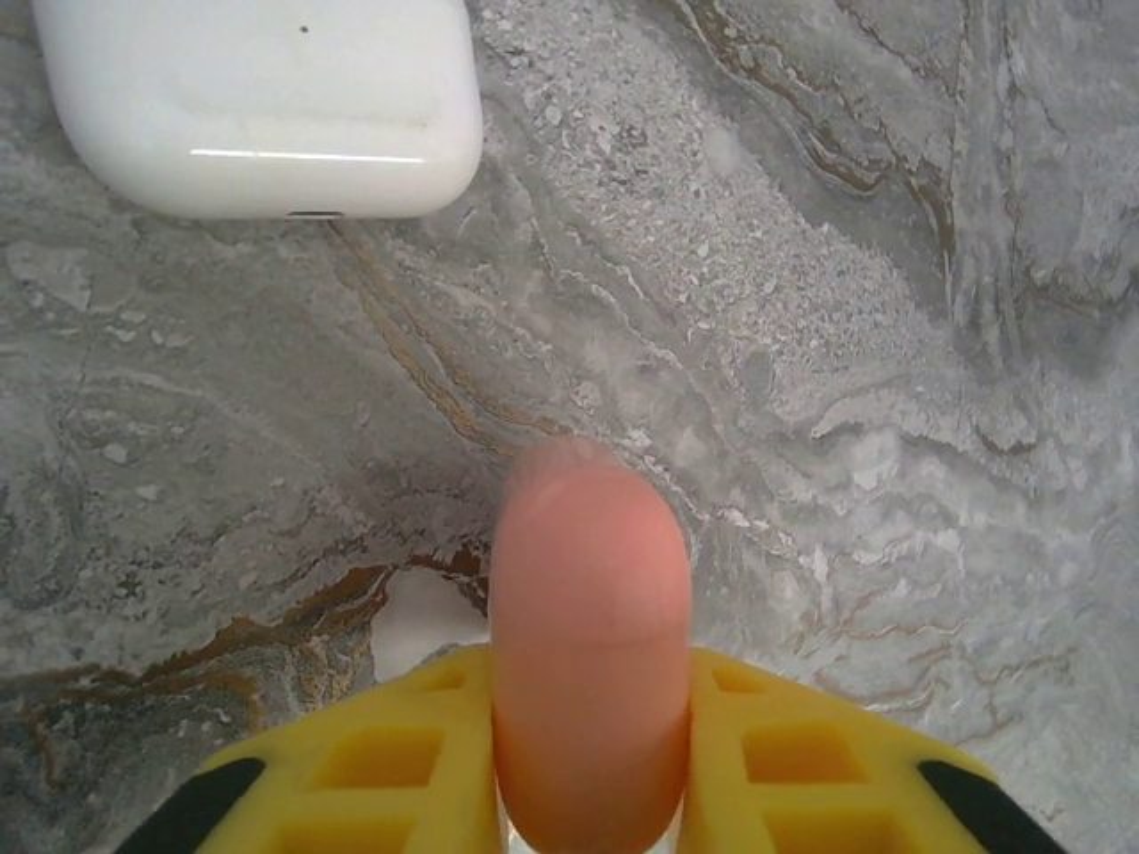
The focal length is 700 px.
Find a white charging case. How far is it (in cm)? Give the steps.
Pixel: (207, 107)
Edge pixels: (57, 109), (479, 109)
Span in the image = 479 - 57 = 422 px
Real span ~ 5.7 cm
Depth = focal length * real span / span in the image = 700 * 5.7 / 422 = 9.5 cm
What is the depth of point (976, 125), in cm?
23.6
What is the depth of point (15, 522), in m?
0.09
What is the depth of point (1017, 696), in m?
0.23
